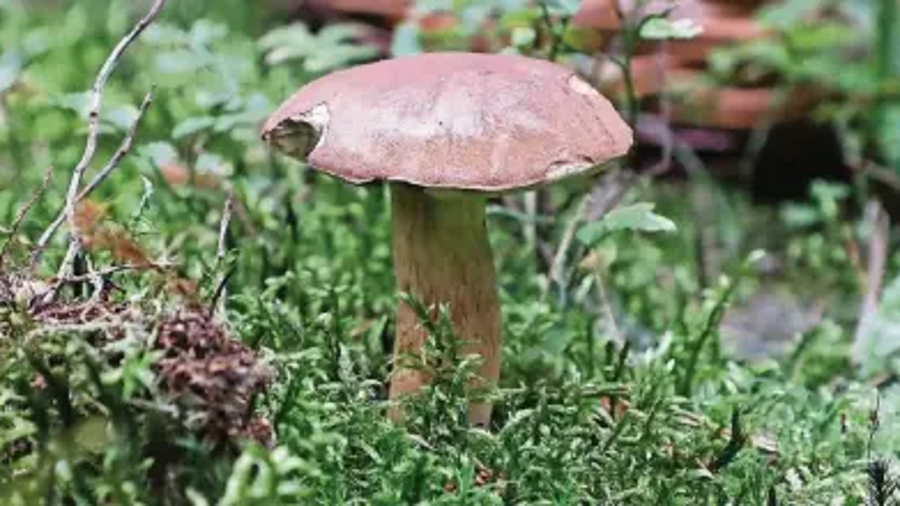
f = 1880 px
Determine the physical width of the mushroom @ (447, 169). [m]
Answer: 0.097 m
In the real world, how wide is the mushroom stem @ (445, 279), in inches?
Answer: 1.1 in
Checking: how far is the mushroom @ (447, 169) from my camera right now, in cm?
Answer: 47.7 cm
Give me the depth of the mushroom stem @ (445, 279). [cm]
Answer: 53.8 cm
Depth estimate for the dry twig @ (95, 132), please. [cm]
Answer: 51.5 cm
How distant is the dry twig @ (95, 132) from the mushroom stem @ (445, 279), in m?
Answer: 0.107 m
